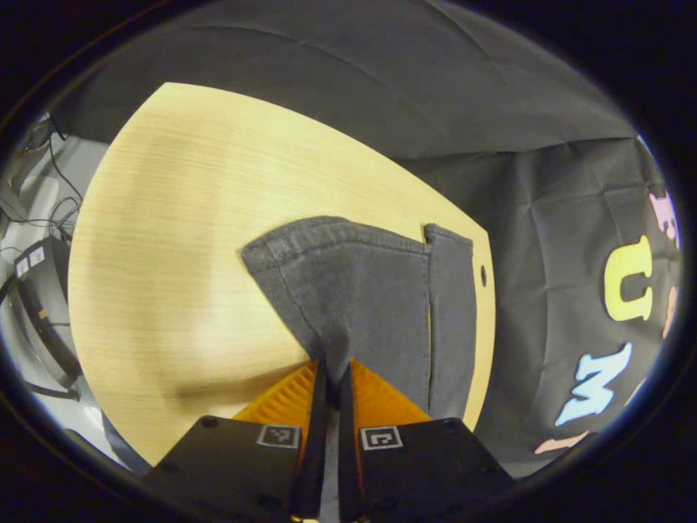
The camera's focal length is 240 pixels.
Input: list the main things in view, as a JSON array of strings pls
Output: ["light wood tabletop", "dark grey garment", "gripper fingers", "black cloth backdrop", "colored letters", "cables"]
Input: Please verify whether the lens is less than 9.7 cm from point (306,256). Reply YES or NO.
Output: NO
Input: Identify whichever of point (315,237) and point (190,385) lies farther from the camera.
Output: point (315,237)
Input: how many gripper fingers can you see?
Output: There are two gripper fingers.
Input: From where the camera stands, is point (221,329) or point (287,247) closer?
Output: point (221,329)
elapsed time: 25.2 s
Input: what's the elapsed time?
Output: The elapsed time is 25.2 s.
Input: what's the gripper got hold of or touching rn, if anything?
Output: It's pinching a piece of dark grey fabric.
